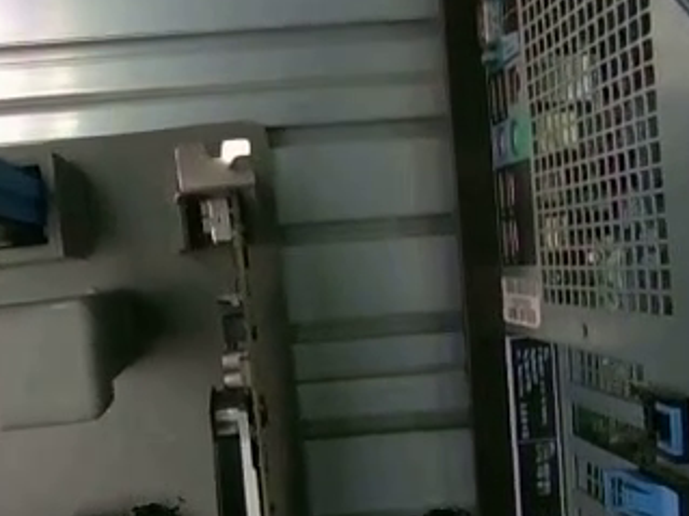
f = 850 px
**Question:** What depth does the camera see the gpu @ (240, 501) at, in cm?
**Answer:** 26.0

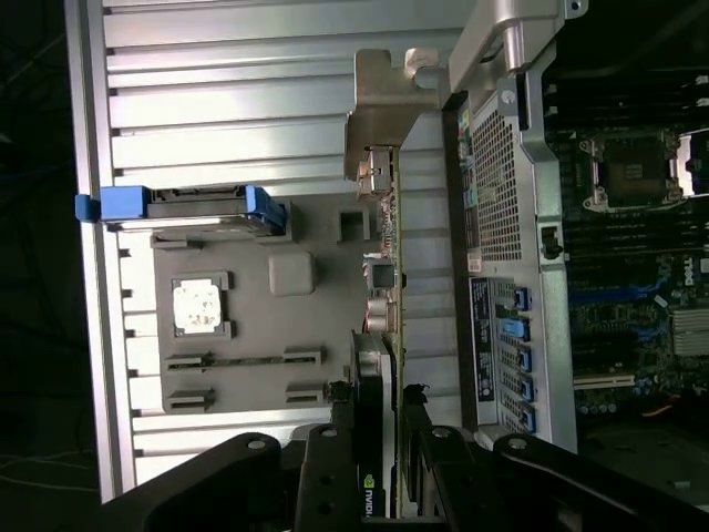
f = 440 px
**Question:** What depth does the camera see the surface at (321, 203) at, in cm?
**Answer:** 42.5

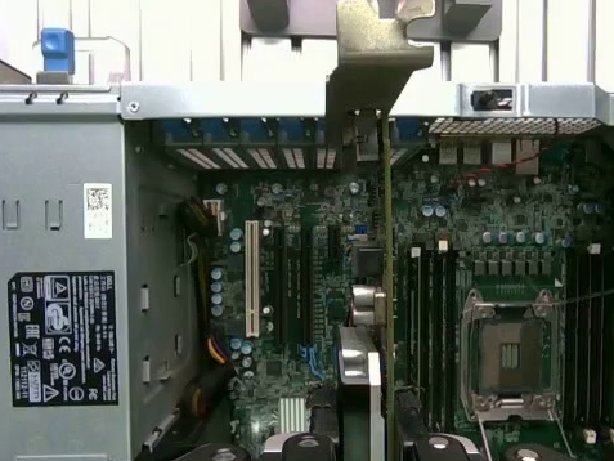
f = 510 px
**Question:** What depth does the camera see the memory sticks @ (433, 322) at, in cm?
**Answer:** 37.9

